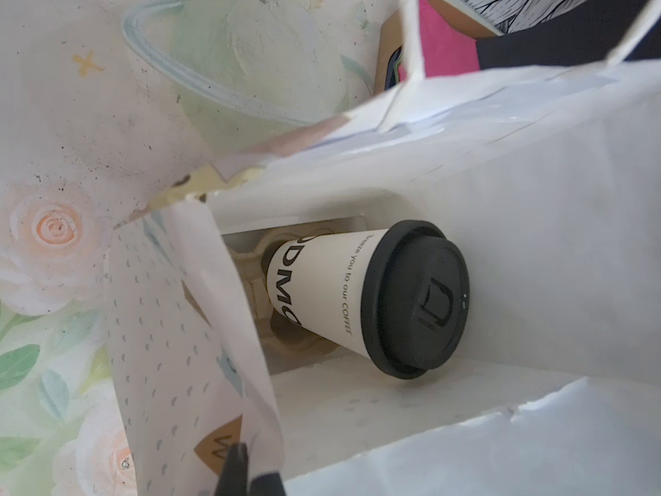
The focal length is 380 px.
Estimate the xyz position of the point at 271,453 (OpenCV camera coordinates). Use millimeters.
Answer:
(-13, 42, 84)

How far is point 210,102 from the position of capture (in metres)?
0.341

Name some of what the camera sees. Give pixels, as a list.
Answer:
- lid [415,297]
- brown tray [253,291]
- cup [316,285]

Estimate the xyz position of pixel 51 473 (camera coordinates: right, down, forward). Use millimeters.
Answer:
(-193, 148, 234)

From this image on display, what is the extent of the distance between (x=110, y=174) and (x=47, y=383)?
15.5 cm

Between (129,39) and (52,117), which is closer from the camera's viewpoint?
(52,117)

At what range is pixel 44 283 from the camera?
24.5 centimetres

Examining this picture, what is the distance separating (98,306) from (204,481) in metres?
0.227

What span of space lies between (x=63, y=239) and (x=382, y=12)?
43.2 centimetres

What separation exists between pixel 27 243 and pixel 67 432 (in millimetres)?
132

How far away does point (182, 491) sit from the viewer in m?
0.098

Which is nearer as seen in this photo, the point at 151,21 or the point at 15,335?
the point at 15,335

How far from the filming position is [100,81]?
0.287 m

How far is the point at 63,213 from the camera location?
259 mm

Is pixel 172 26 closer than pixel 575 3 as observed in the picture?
Yes

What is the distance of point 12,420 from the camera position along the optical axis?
0.224m

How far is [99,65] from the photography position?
0.947 feet

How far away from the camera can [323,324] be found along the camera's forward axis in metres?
0.230
